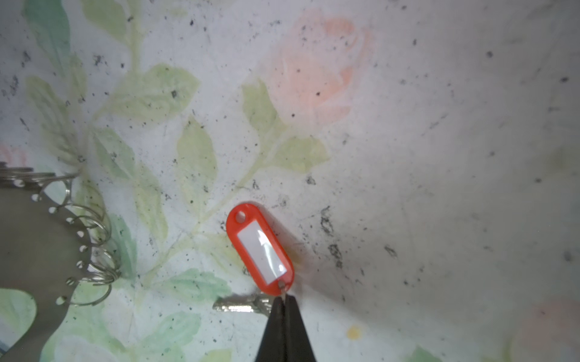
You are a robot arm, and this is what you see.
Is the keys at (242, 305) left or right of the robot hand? left
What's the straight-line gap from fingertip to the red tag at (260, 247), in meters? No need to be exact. 0.03 meters
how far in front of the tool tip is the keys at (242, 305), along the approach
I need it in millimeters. 20 millimeters
